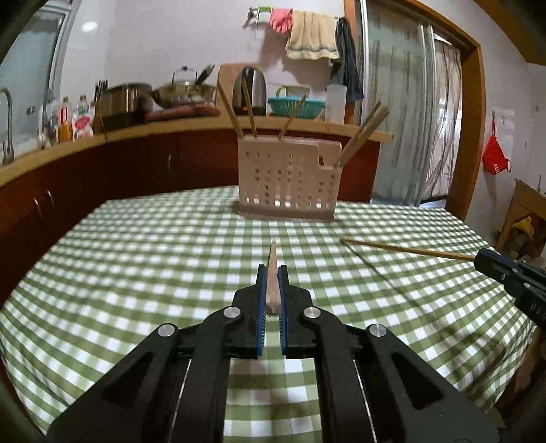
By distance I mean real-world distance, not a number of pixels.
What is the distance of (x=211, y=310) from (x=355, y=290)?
166 millimetres

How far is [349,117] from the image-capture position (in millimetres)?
1093

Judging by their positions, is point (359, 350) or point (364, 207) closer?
point (359, 350)

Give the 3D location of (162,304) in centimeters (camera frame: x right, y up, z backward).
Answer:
(-11.9, -9.2, -19.2)

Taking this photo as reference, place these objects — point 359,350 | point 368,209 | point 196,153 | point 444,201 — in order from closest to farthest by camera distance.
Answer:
1. point 359,350
2. point 368,209
3. point 196,153
4. point 444,201

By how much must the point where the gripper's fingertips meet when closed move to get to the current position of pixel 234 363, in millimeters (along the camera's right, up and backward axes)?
(-32, -87, -15)

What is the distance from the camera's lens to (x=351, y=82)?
0.940 metres

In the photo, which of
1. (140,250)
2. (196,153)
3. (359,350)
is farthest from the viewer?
(196,153)

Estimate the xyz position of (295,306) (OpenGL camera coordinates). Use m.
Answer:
(0.010, -0.037, -0.084)

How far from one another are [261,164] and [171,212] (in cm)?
21.1

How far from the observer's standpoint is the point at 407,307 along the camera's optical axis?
0.197 m

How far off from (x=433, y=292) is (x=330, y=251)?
17.1 cm

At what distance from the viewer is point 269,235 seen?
338 millimetres

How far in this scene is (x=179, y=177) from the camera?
2.347 ft

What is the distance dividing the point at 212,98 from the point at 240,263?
114.0 centimetres

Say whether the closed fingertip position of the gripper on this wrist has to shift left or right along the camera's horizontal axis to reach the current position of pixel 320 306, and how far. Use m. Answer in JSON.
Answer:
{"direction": "right", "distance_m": 0.052}

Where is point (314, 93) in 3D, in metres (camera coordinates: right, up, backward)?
(0.248, 0.750, -1.063)

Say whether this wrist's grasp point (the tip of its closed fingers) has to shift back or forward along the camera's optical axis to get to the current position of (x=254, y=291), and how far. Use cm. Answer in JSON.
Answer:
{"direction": "back", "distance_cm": 3.7}

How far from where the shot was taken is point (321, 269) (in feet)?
0.874

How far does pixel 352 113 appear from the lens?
108.5 cm

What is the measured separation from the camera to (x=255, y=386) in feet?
0.417

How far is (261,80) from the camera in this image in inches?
28.94

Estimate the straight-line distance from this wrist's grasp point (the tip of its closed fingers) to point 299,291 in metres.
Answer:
0.039

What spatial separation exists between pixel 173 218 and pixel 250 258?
0.631 ft

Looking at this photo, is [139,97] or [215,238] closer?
[215,238]

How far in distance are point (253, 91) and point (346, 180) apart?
1.668 feet

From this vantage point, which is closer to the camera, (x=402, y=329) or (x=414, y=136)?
(x=402, y=329)
